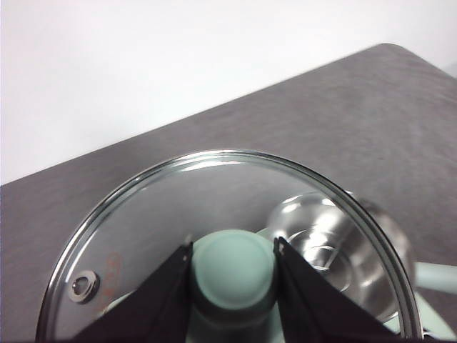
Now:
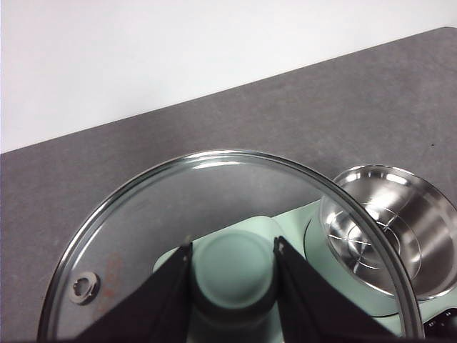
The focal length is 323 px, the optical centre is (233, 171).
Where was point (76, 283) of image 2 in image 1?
moved
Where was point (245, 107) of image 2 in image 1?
[194, 138]
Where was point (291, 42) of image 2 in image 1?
[234, 70]
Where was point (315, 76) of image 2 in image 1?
[263, 101]
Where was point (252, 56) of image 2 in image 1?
[196, 87]
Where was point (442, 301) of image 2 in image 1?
hidden
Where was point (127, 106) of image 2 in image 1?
[67, 148]
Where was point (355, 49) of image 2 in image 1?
[300, 72]
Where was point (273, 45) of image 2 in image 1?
[216, 75]
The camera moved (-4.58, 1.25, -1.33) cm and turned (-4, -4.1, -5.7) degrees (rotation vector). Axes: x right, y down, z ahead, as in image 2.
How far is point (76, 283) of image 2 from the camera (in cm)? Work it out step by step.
In image 1: it moved, so can't triangulate
Estimated depth ~ 14.4 cm
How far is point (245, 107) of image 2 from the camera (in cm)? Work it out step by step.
In image 1: (194, 138)
Lens distortion: small
Corrected for the turn = (194, 138) rotated by (4, 4.1, 5.7) degrees = (222, 113)
Shift in x = 222 - 245 = -23 px
Pixels from centre = 222 - 233 = -11 px
Depth = (focal length * move right - pixels from centre * move ahead) / shift = (323 * (-4.58) - (-11) * (-1.33)) / (-23) = (-1479.34 - 14.63) / (-23) = -1493.97 / (-23) = 65.0 cm
